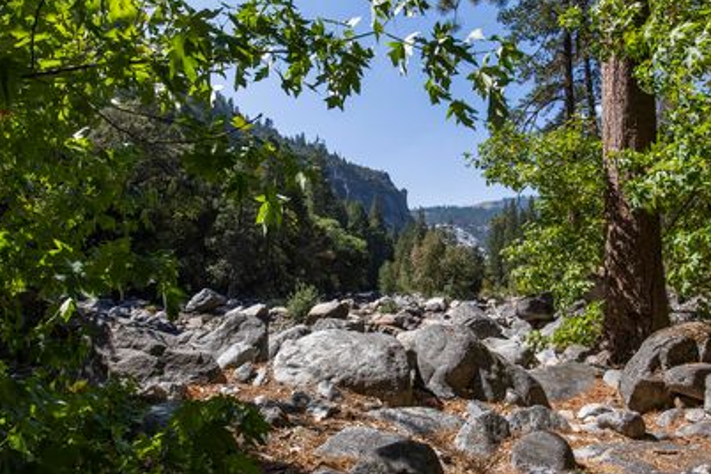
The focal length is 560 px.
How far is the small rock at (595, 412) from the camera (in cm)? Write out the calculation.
Opposite edges: (576, 417), (610, 406)
Actual span ≈ 35.8 cm
Span in the image = sqrt((610 - 576)^2 + (417 - 406)^2) = 36 px
Depth = focal length * actual span / span in the image = 560 * 35.8 / 36 = 556.9 cm
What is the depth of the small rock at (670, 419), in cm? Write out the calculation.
Opposite edges: (655, 425), (685, 409)
Actual span ≈ 32.6 cm
Span in the image = sqrt((685 - 655)^2 + (425 - 409)^2) = 34 px
Depth = focal length * actual span / span in the image = 560 * 32.6 / 34 = 536.9 cm
